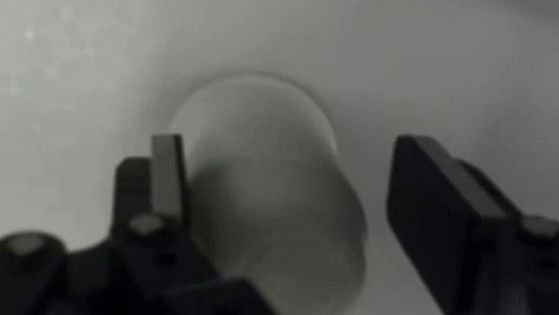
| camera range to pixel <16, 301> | 10.3 centimetres |
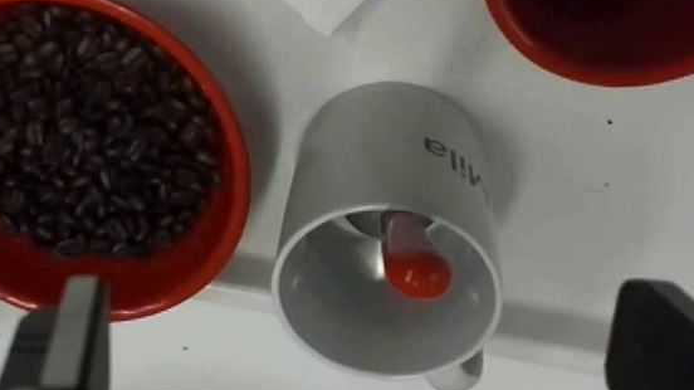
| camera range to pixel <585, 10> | 36.0 centimetres |
